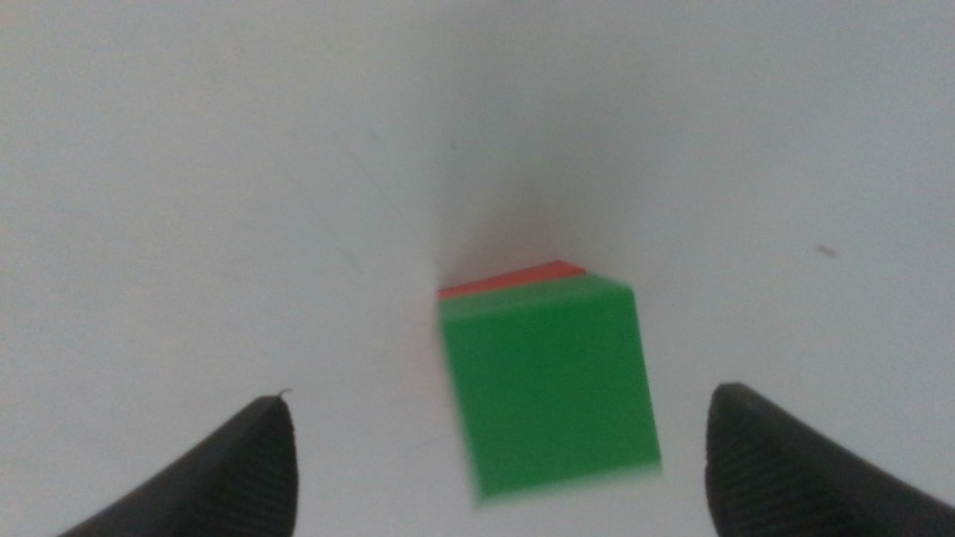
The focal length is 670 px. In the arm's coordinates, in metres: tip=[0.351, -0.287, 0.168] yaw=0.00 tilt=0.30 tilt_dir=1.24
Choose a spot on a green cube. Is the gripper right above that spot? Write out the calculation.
Green cube: pixel (542, 337)
Spot straight below the gripper: (453, 322)
Offset right in the picture ~ 0.018 m
Offset up in the picture ~ 0.009 m (measured parallel to the ground, though from here the point appears below the landing spot)
Picture right, in the arm's axes = (cos(yaw), sin(yaw)) = (cos(0.00), sin(0.00)) = (1.000, 0.000)
Picture up, in the arm's axes = (-sin(yaw), cos(yaw)) = (0.000, 1.000)
Move = offset right * picture right + offset up * picture up = 0.018 * (1.000, 0.000) + 0.009 * (0.000, 1.000) = (0.018, 0.009) m
Target = tip + move = (0.351, -0.287) + (0.018, 0.009) = (0.369, -0.278) m
Distance to move = sqrt(0.018**2 + 0.009**2) = 0.02012 m
Lined up (within 0.02 m)? 0.02012 >= 0.02, so no
